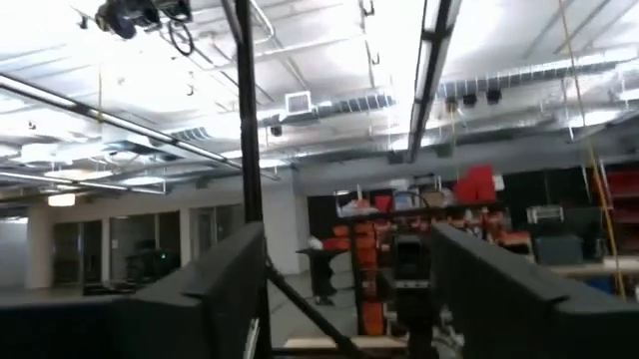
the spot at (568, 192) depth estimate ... 417.5 cm
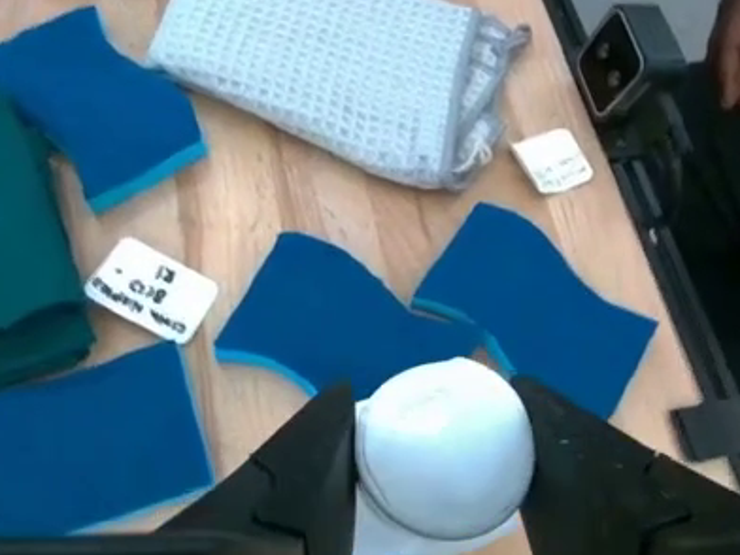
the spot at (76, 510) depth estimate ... 23.2 cm
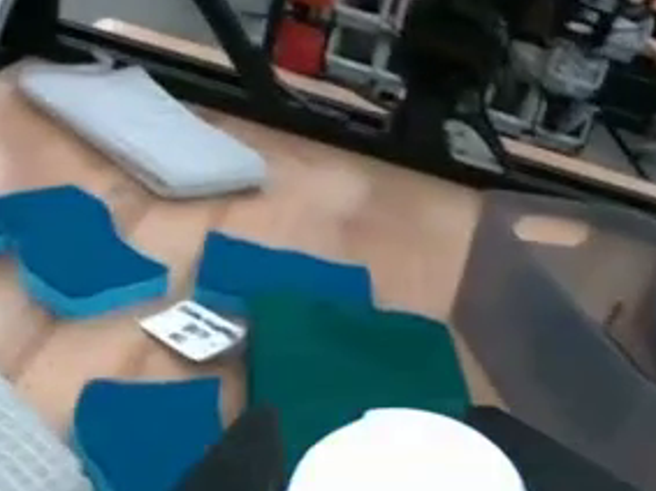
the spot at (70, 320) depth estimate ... 37.2 cm
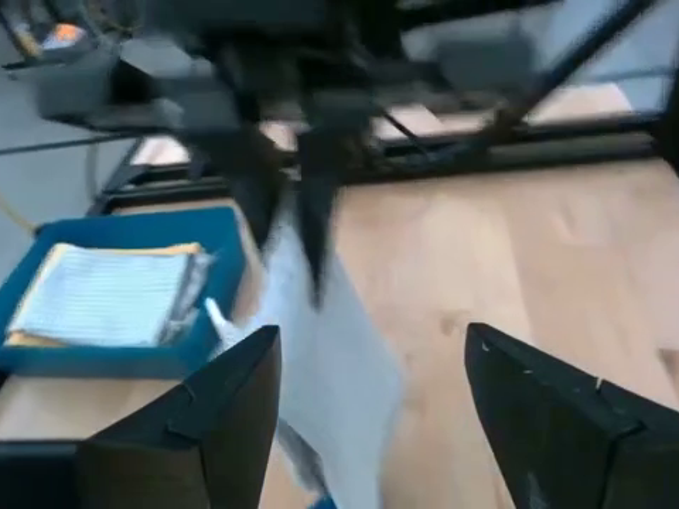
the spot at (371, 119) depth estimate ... 16.4 cm
